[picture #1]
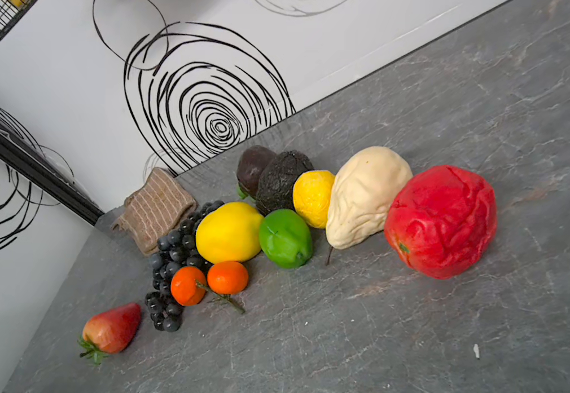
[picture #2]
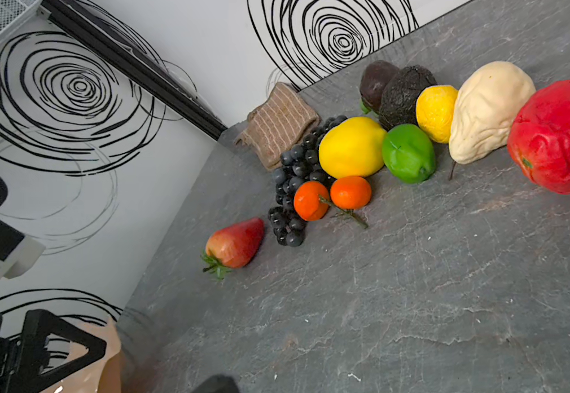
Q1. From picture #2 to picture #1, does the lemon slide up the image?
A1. No

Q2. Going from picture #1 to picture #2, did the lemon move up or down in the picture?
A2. Up

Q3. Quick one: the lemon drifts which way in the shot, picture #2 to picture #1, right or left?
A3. Left

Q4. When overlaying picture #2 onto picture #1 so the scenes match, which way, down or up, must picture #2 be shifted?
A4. Down

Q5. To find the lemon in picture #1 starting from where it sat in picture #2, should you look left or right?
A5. Left

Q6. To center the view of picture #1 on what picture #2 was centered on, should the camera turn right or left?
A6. Left

